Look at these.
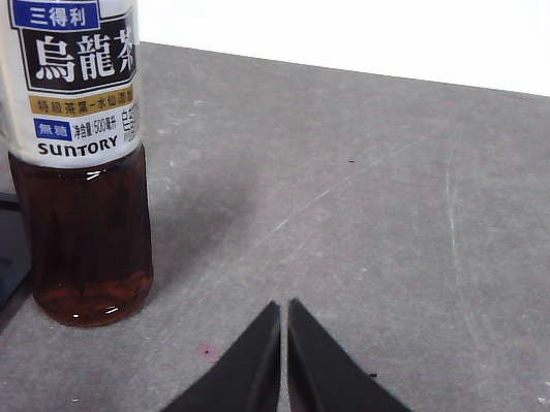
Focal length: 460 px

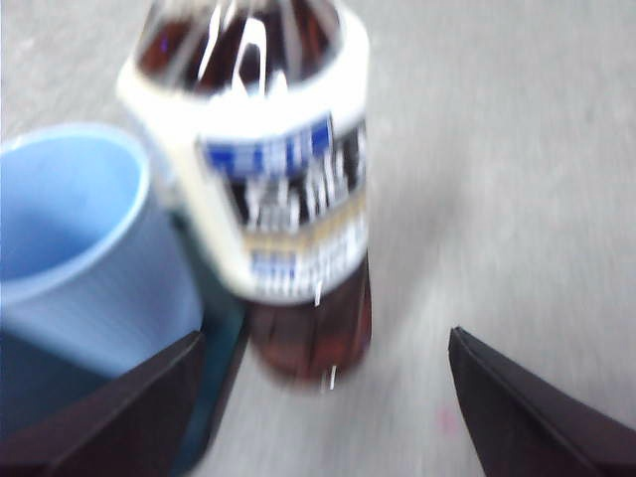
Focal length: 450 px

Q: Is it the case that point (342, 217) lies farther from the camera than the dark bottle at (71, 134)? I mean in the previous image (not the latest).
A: yes
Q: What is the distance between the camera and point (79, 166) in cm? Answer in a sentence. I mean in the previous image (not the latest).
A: Measured from the camera, point (79, 166) is 20.0 cm away.
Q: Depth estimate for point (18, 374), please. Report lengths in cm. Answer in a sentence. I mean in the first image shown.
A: The depth of point (18, 374) is 22.5 cm.
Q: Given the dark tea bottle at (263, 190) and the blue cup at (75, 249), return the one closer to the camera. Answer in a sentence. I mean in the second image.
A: For the dark tea bottle at (263, 190) versus the blue cup at (75, 249), closer to the camera is the dark tea bottle.
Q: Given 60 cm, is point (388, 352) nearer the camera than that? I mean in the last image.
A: yes
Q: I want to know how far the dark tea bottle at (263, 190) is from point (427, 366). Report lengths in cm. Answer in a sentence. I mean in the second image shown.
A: The actual distance between the dark tea bottle at (263, 190) and point (427, 366) is close to 16.0 cm.
